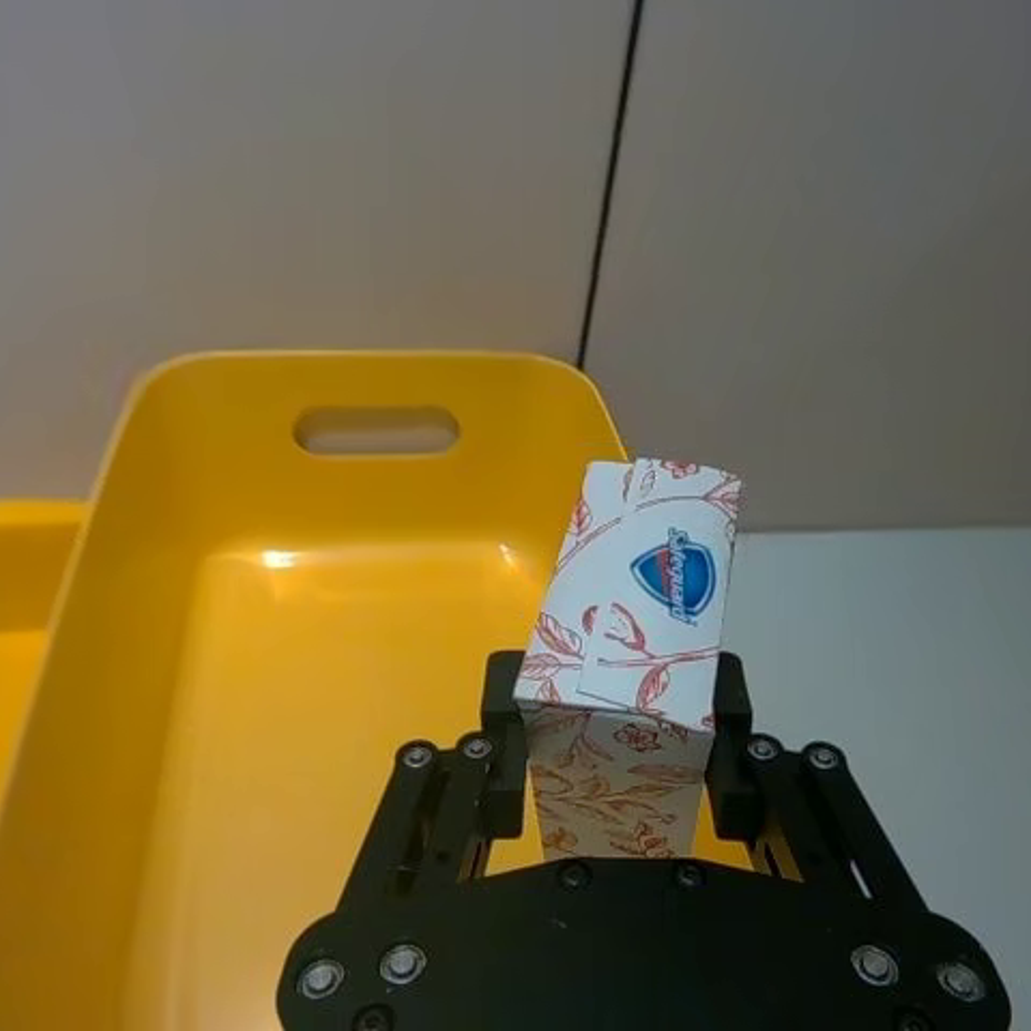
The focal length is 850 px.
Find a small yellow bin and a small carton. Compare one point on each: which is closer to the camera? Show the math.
Small yellow bin: at (280, 613), depth: about 42.0 cm
Small carton: at (617, 675), depth: about 15.1 cm
Compare the depths: 15.1 < 42.0
Closer to the camera: small carton
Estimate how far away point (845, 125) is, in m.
0.35
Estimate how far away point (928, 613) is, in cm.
48.6
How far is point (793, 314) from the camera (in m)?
0.41
